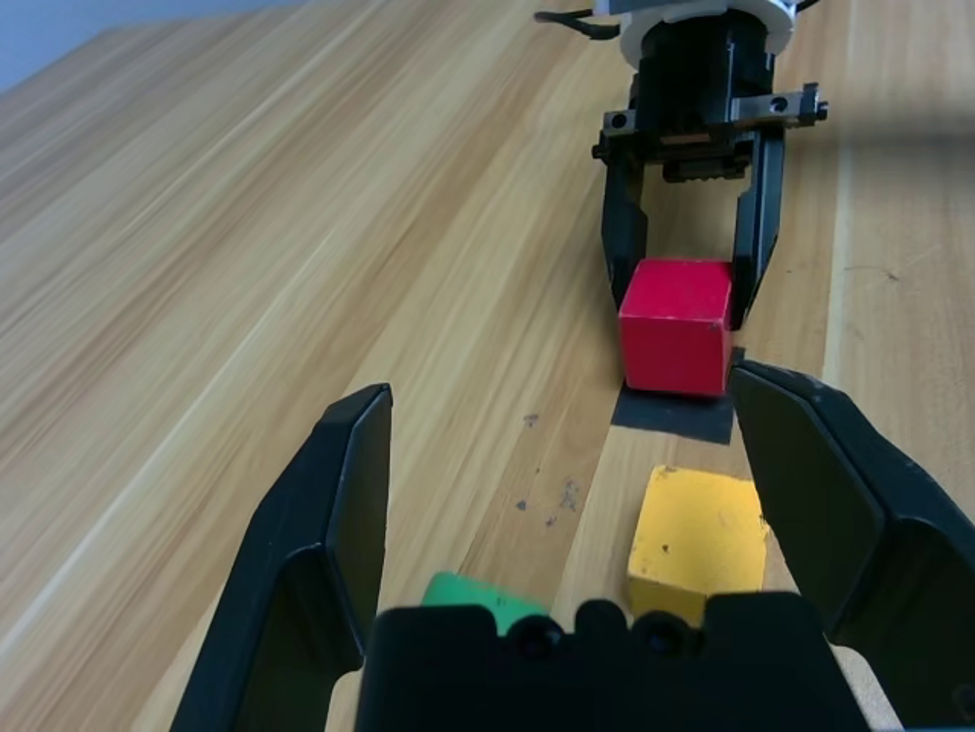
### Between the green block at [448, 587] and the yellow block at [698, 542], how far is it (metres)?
Approximately 0.079 metres.

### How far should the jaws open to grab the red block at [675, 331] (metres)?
Approximately 0.041 metres.

